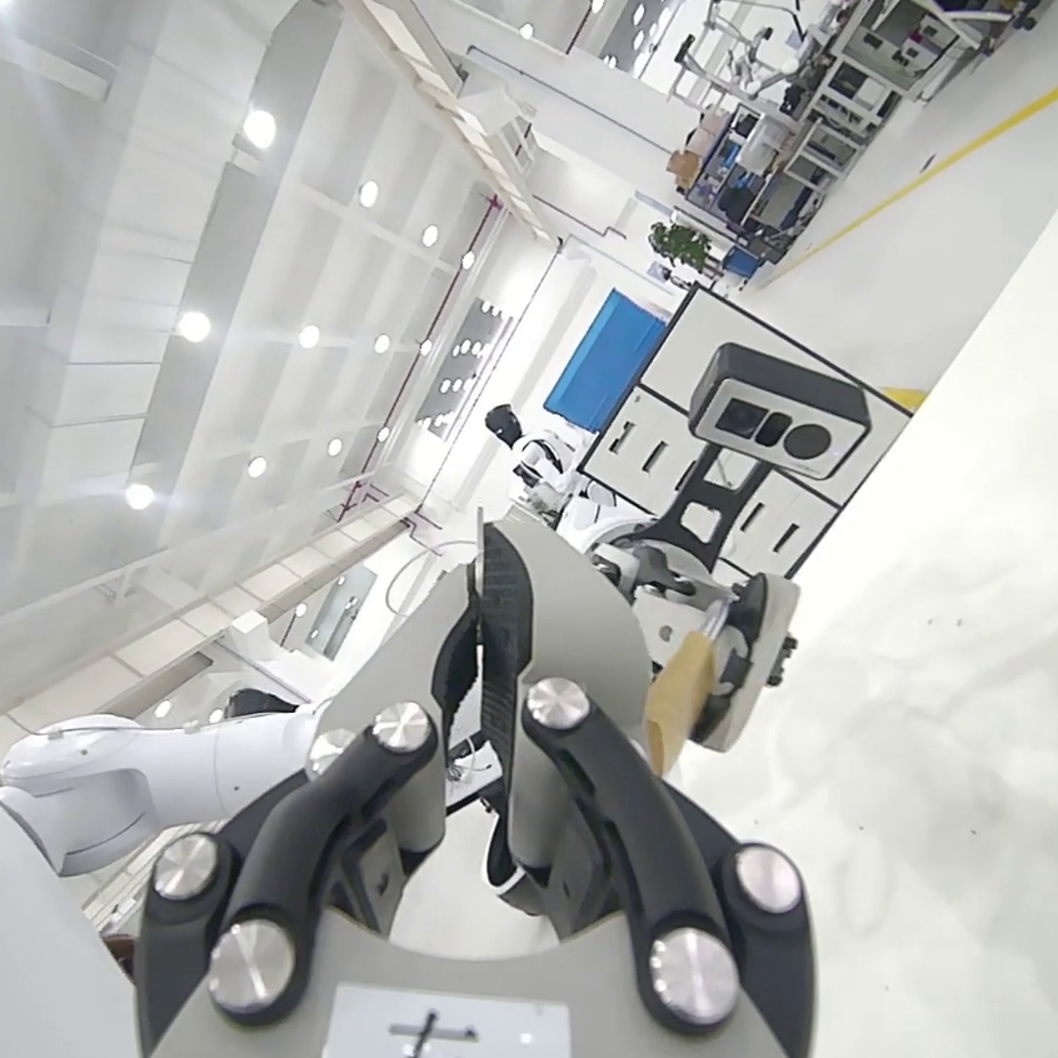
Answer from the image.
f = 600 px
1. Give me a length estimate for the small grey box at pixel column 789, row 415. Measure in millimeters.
68 millimeters.
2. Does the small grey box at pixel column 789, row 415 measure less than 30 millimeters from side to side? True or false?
False.
